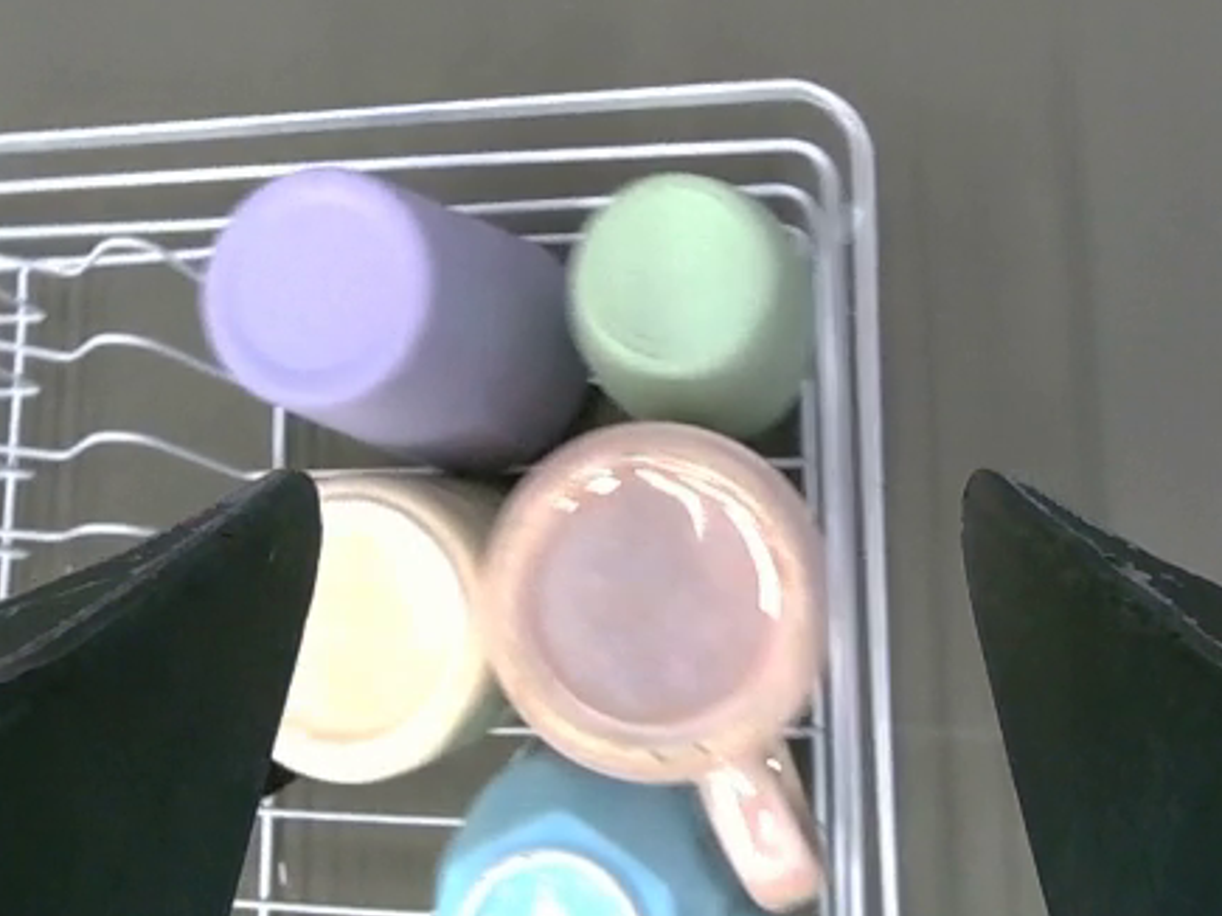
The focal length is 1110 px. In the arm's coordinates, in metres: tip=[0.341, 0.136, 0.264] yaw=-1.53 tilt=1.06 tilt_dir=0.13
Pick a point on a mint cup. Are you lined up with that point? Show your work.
Mint cup: at (689, 302)
Going straight down, the gripper lands at: (719, 516)
Offset right in the image ≈ -0.008 m
Offset up in the image ≈ 0.053 m
Image right, in the arm's axes = (cos(yaw), sin(yaw)) = (cos(-1.53), sin(-1.53)) = (0.041, -0.999)
Image up, in the arm's axes = (-sin(yaw), cos(yaw)) = (0.999, 0.041)
Move = offset right * image right + offset up * image up = -0.008 * (0.041, -0.999) + 0.053 * (0.999, 0.041) = (0.053, 0.010) m
Goal = tip + move = (0.341, 0.136) + (0.053, 0.010) = (0.394, 0.146) m
Distance to move = sqrt(0.053^2 + 0.010^2) = 0.054 m
Lined up (within 0.02 m)? 0.054 >= 0.02, so no
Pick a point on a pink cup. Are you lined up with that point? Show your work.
Pink cup: at (653, 602)
Going straight down, the gripper lands at: (719, 516)
Offset right in the image ≈ -0.016 m
Offset up in the image ≈ -0.020 m
Image right, in the arm's axes = (cos(yaw), sin(yaw)) = (cos(-1.53), sin(-1.53)) = (0.041, -0.999)
Image up, in the arm's axes = (-sin(yaw), cos(yaw)) = (0.999, 0.041)
Move = offset right * image right + offset up * image up = -0.016 * (0.041, -0.999) + (-0.020) * (0.999, 0.041) = (-0.021, 0.015) m
Goal = tip + move = (0.341, 0.136) + (-0.021, 0.015) = (0.320, 0.151) m
Distance to move = sqrt((-0.021)^2 + 0.015^2) = 0.026 m
Lined up (within 0.02 m)? 0.026 >= 0.02, so no
